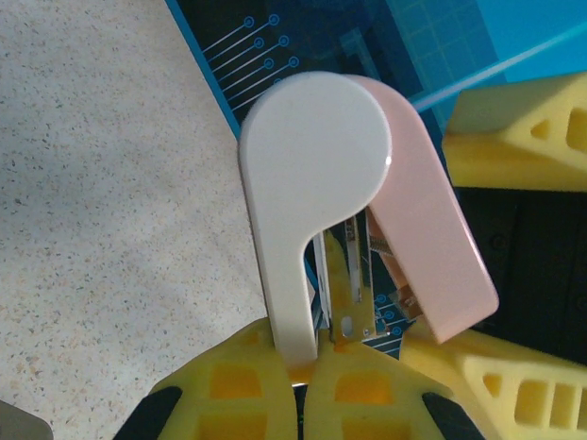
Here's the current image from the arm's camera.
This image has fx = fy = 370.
At what distance from the camera does the point at (x=442, y=228) appear? [centimeters] It's about 7.1 cm away.
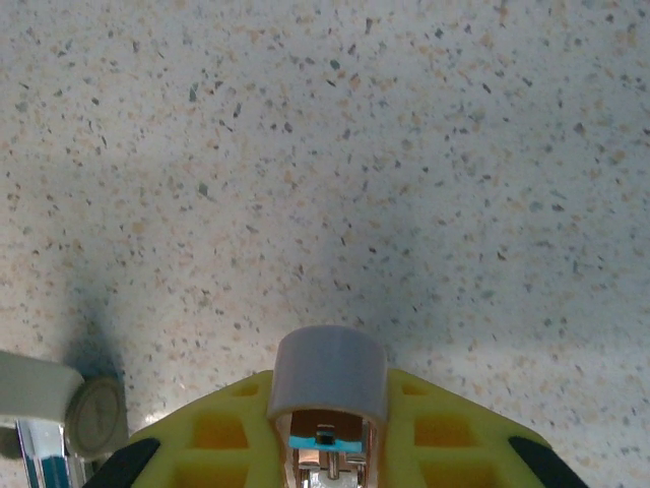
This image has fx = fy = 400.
At what distance from the camera does the point at (x=84, y=177) appear? [centimeters] It's about 13.7 cm away.
